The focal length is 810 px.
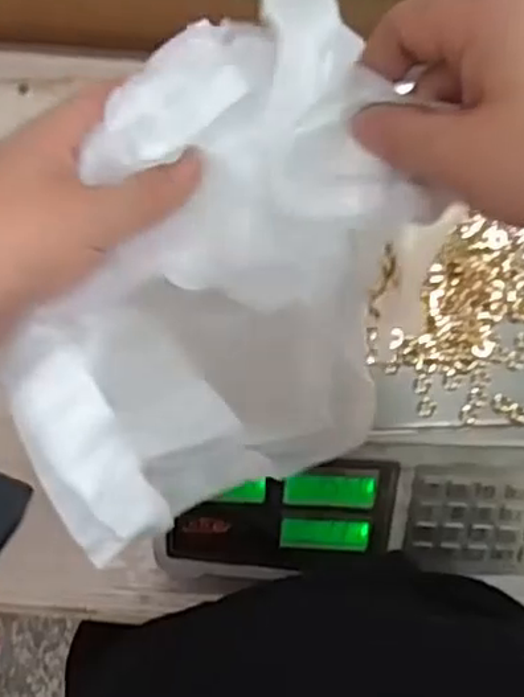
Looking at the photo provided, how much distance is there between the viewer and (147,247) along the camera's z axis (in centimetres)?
33.6

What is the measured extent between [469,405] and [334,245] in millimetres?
193

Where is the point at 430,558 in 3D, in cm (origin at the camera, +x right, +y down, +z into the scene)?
(11.4, 14.5, 55.2)

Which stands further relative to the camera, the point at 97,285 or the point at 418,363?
the point at 418,363

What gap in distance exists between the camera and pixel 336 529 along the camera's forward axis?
54.4 centimetres

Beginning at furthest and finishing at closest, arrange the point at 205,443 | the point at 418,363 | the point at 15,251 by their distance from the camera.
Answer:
the point at 418,363 → the point at 205,443 → the point at 15,251

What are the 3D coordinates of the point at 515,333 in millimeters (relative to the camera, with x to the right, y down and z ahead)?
(151, -7, 501)

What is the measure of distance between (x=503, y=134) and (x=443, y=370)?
23.8 cm

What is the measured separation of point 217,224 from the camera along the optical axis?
350 mm

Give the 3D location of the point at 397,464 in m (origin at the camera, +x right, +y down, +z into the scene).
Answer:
(0.085, 0.076, 0.518)

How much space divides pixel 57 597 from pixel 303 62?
1.282 ft

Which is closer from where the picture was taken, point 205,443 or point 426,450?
point 205,443

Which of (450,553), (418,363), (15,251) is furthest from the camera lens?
(450,553)

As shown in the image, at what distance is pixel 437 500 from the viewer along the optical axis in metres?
0.53

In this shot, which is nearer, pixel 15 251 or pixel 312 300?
pixel 15 251

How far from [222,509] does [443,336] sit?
182 mm

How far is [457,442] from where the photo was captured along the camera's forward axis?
19.85 inches

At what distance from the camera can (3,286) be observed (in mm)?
300

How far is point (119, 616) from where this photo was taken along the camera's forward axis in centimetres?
56.9

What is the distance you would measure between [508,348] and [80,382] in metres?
0.29

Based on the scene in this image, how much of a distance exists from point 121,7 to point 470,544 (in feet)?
1.42

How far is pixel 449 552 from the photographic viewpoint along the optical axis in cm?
55.0

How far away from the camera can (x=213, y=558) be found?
1.773 ft
